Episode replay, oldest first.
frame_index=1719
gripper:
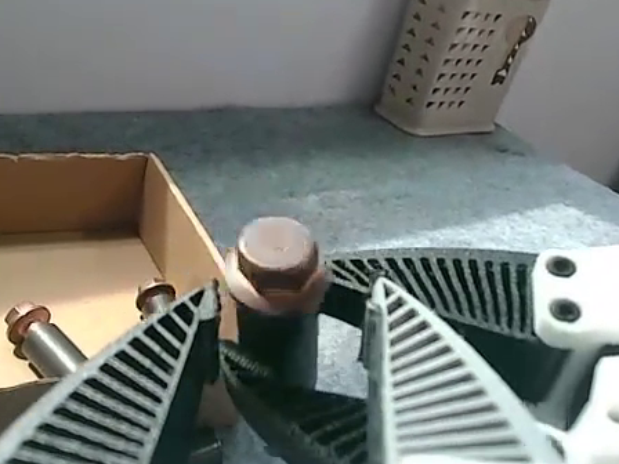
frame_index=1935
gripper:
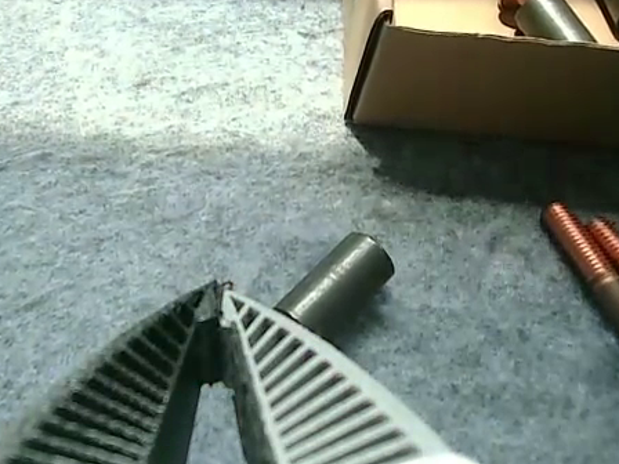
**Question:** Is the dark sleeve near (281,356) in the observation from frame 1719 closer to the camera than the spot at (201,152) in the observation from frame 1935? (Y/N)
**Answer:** Y

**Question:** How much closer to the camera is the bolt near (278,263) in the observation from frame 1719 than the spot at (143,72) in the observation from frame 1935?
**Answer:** 10.1 centimetres

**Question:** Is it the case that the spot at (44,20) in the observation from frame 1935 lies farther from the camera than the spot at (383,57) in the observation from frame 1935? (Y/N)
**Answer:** Y

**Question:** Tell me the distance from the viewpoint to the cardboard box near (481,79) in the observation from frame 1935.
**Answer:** ~19.6 centimetres

